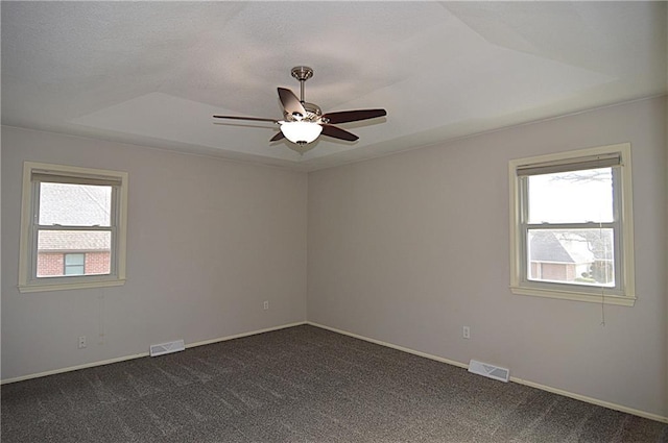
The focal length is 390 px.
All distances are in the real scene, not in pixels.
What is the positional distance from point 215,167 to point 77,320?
2414 millimetres

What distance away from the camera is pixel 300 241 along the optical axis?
6.33m

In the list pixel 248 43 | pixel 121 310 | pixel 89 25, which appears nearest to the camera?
pixel 89 25

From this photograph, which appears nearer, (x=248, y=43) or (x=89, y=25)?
(x=89, y=25)

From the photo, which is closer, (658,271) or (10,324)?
(658,271)

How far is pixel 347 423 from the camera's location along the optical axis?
3.01 m

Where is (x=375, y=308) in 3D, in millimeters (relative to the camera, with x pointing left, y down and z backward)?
(-556, 1169, -5285)

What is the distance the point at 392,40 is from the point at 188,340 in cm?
430

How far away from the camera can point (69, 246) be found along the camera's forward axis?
13.9 feet

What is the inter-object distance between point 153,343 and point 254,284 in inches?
60.0

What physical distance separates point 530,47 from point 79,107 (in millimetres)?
3700

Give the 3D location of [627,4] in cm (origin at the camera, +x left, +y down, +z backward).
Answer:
(-148, -109, -197)

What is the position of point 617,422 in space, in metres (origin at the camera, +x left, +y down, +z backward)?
(-2.17, 1.54, -2.99)

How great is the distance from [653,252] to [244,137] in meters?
4.21

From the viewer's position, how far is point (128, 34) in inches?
91.9

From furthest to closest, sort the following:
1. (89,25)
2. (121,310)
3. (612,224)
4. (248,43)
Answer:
1. (121,310)
2. (612,224)
3. (248,43)
4. (89,25)

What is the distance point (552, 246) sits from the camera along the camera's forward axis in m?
3.72

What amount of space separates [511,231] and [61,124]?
4581 mm

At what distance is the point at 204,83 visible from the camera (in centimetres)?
339

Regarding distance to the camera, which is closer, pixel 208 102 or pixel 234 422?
pixel 234 422

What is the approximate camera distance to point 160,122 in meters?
4.15

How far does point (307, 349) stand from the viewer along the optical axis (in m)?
4.90

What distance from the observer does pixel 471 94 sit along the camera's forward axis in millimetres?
3445
